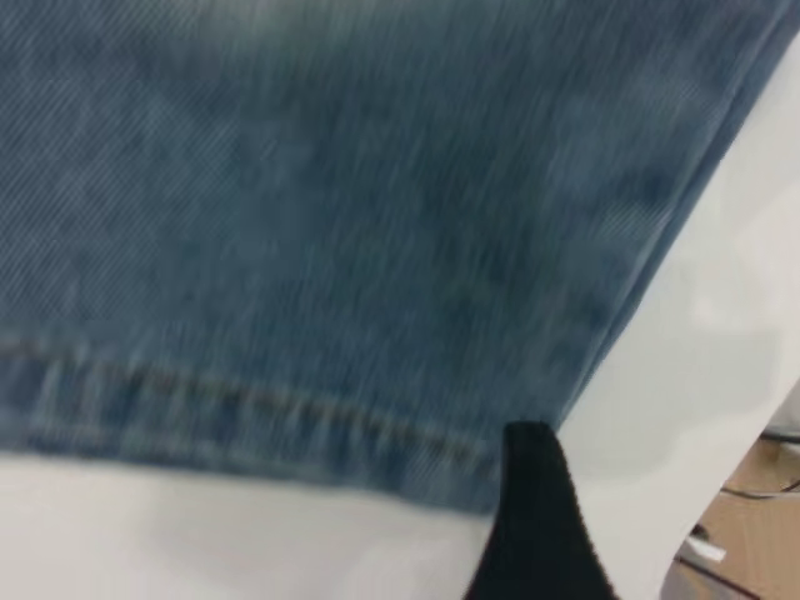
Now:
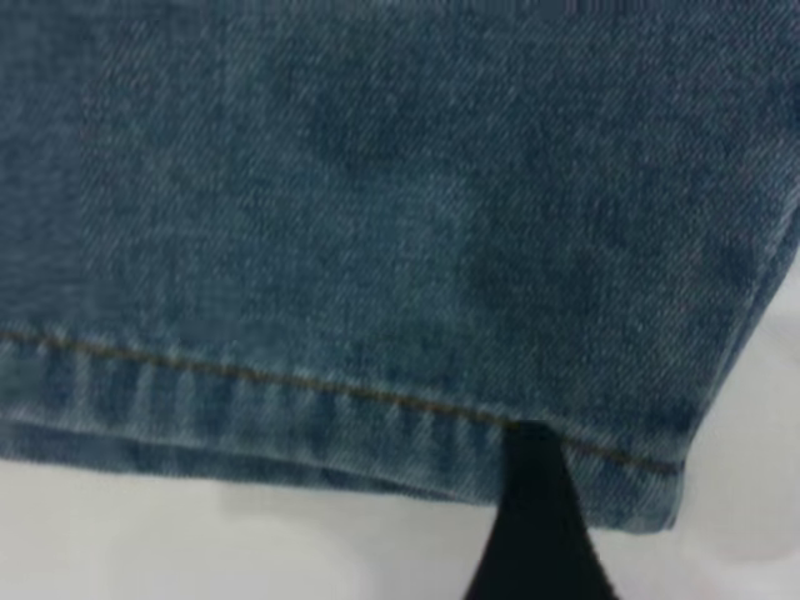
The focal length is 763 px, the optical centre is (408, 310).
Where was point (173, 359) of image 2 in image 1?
[80, 361]
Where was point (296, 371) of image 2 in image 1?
[204, 376]
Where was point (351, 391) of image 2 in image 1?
[256, 396]
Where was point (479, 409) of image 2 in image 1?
[374, 414]
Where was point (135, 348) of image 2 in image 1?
[41, 349]
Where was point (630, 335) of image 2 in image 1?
[509, 354]
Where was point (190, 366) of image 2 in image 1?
[97, 369]
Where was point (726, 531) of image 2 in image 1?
hidden
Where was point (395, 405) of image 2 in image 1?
[297, 410]
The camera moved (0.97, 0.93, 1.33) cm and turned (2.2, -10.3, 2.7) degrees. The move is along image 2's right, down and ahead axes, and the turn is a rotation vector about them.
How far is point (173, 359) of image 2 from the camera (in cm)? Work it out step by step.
Match in image 1: (80, 361)
Lens distortion: small
Without the rotation = (80, 361) rotated by (-2.2, 10.3, -2.7) degrees = (235, 398)
Disparity in x = 235 - 173 = 62 px
Pixels from centre = 235 - 408 = -173 px
Depth = (focal length * move right - pixels from centre * move ahead) / disparity = (763 * 0.97 - (-173) * 1.33) / 62 = (740.11 - (-230.09)) / 62 = 970.2 / 62 = 15.6 cm
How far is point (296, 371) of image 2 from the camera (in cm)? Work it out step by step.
Match in image 1: (204, 376)
Lens distortion: small
Without the rotation = (204, 376) rotated by (-2.2, 10.3, -2.7) degrees = (349, 409)
Disparity in x = 349 - 296 = 53 px
Pixels from centre = 349 - 408 = -59 px
Depth = (focal length * move right - pixels from centre * move ahead) / disparity = (763 * 0.97 - (-59) * 1.33) / 53 = (740.11 - (-78.47)) / 53 = 818.58 / 53 = 15.4 cm
